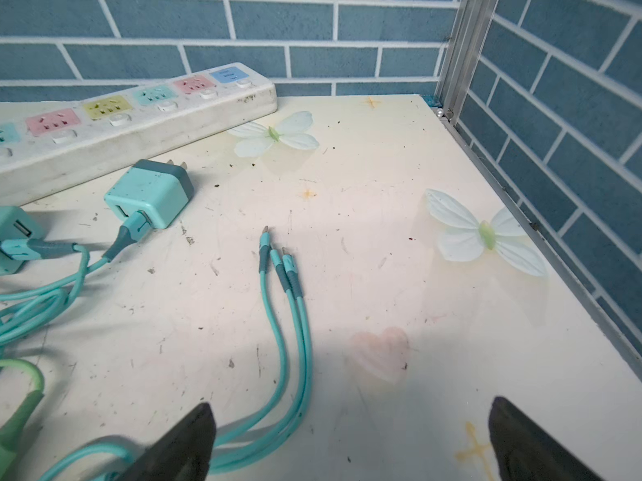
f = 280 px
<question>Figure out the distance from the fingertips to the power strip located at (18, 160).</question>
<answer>30.0 centimetres</answer>
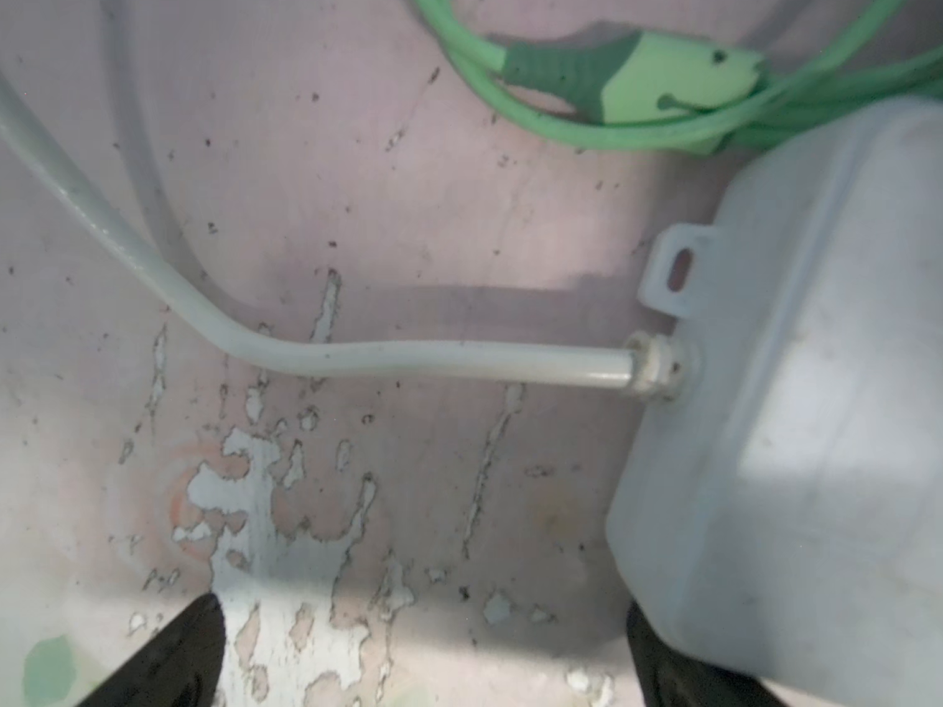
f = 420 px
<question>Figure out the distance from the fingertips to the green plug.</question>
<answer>10.9 centimetres</answer>
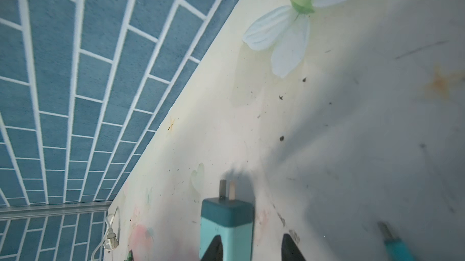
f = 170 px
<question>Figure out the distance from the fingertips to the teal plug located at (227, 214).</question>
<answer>3.1 centimetres</answer>
